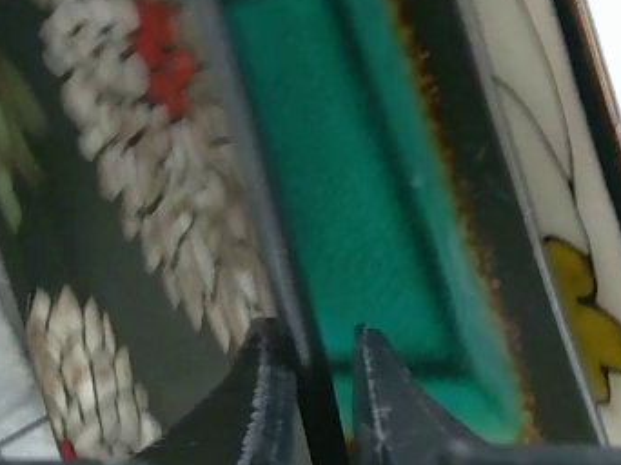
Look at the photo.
I wonder if pixel column 129, row 260 is further away from the camera than pixel column 13, row 378.
Options: Yes | No
-> No
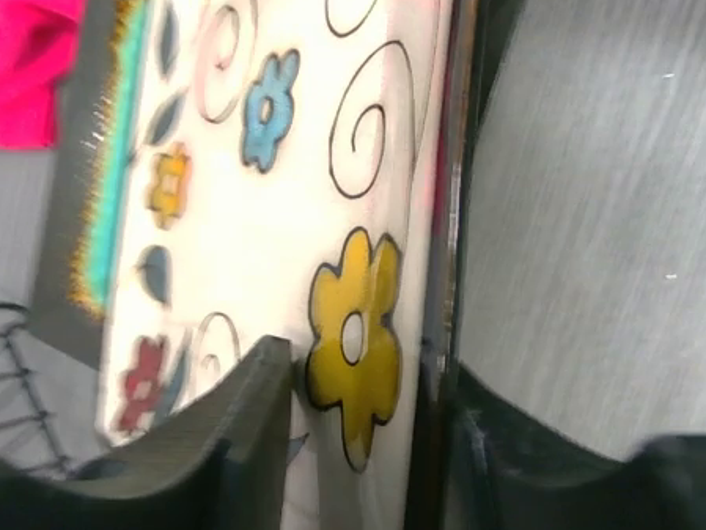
I wonder if pixel column 253, row 151 is further away from the camera than pixel column 631, row 364.
Options: Yes | No
-> No
